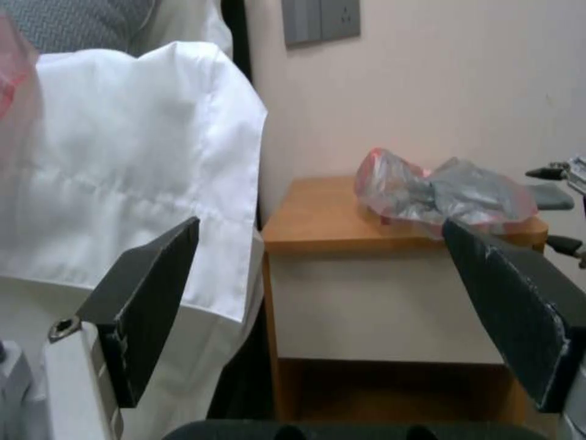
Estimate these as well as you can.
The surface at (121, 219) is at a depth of 171 mm.
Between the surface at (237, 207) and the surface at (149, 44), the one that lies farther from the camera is the surface at (149, 44).
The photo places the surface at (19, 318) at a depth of 155 mm.
